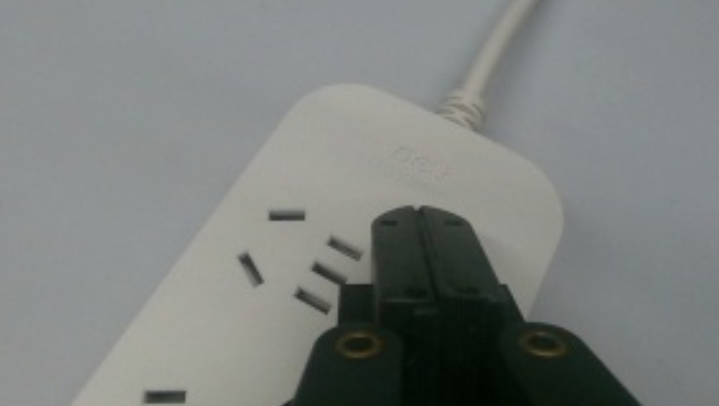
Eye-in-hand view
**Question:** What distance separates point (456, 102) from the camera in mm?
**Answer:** 152 mm

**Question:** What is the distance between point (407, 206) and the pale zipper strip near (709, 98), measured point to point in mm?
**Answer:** I can't see the pale zipper strip here.

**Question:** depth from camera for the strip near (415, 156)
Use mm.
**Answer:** 132 mm

